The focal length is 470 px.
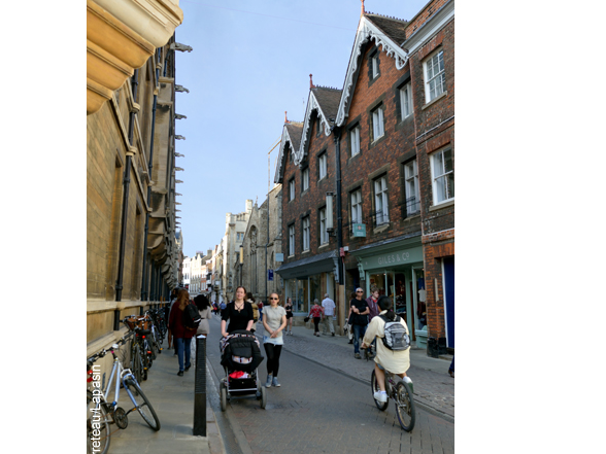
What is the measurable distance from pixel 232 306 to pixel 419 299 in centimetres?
914

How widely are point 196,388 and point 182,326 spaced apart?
467cm

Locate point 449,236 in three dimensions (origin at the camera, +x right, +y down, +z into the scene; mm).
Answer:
(3891, 244, 12905)

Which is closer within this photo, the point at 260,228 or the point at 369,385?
the point at 369,385

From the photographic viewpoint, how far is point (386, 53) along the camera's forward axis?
17.4 m

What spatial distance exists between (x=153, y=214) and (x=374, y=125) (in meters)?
9.09

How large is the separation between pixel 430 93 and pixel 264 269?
28.8 m

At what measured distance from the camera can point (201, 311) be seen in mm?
11120

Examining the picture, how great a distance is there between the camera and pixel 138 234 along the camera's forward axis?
12.5 metres

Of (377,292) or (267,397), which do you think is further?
(377,292)

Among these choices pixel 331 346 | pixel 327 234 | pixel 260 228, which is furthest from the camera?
pixel 260 228

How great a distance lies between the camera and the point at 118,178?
8051 millimetres

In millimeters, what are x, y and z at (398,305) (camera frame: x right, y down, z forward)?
(3197, 2635, 16259)

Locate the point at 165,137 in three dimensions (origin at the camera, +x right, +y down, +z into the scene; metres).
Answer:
(-4.85, -3.17, 16.44)

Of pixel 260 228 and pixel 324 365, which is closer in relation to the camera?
pixel 324 365

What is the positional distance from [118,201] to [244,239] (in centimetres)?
4552

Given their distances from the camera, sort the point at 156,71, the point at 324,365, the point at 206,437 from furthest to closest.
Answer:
the point at 156,71, the point at 324,365, the point at 206,437

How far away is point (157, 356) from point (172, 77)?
11013 millimetres

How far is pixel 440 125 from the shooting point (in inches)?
532

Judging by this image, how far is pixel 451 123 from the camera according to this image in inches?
514

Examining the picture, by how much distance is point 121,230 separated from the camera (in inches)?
320

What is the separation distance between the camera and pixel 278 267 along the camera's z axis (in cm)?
3093

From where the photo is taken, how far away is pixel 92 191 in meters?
5.48
